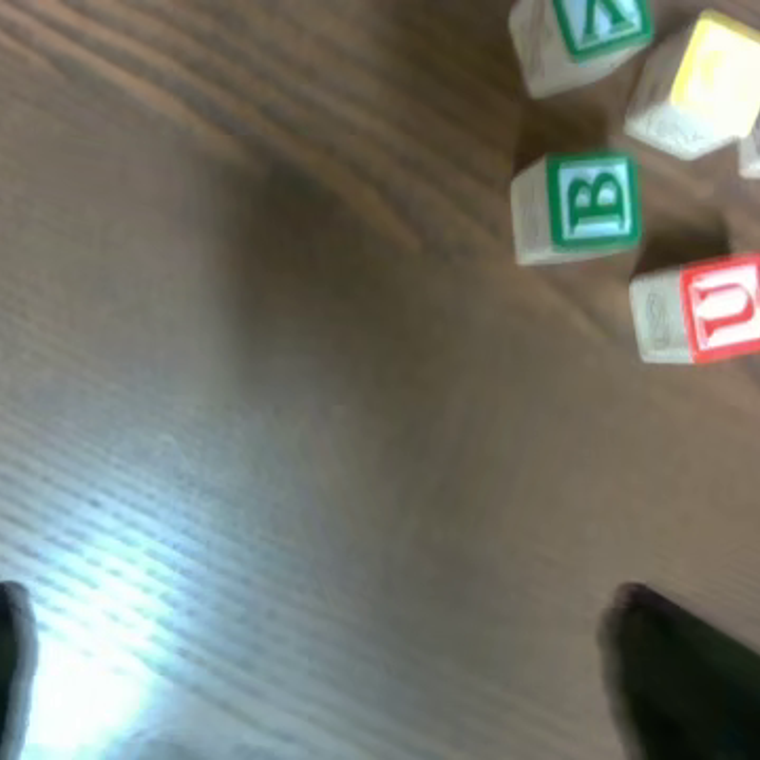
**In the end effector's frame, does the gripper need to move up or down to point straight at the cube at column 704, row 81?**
Move the gripper up.

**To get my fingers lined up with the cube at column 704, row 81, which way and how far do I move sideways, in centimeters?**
About 12.6cm to the right, I think.

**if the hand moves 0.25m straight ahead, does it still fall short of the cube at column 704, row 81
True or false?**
false

